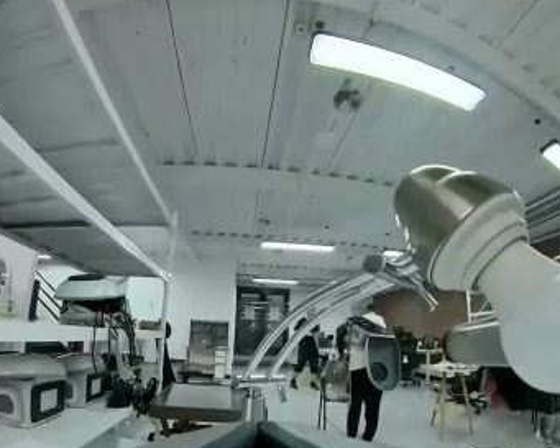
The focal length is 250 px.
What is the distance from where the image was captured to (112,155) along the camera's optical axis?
41.74 inches

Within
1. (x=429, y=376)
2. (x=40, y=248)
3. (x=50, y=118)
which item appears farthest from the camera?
(x=429, y=376)

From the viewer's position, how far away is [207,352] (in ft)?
14.703

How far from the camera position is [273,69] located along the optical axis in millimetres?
1815

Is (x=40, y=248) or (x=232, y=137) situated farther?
(x=232, y=137)

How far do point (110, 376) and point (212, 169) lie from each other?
233.5cm

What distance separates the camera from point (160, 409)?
88.1 centimetres

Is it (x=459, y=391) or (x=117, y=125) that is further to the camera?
(x=459, y=391)

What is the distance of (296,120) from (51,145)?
1871mm

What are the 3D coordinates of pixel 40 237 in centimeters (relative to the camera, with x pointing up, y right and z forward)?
(1.5, -109.4, 86.1)

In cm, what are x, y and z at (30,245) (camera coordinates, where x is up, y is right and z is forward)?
(-1.9, -125.6, 91.5)

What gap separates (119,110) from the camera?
5.764 ft

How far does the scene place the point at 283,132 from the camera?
2413 millimetres

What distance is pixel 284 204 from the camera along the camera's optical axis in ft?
11.802

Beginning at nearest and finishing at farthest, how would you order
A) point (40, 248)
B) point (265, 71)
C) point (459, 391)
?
1. point (40, 248)
2. point (265, 71)
3. point (459, 391)

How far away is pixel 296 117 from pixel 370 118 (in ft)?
2.128

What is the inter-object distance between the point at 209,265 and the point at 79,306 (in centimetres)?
446.1

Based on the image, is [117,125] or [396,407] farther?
[396,407]

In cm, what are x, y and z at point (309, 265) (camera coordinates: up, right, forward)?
(-80.2, 59.9, 493.3)

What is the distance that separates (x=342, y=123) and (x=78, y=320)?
2.433 metres

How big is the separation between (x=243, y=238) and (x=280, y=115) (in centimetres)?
276.4

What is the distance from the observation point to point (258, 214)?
3.877m

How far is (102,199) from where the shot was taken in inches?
55.30
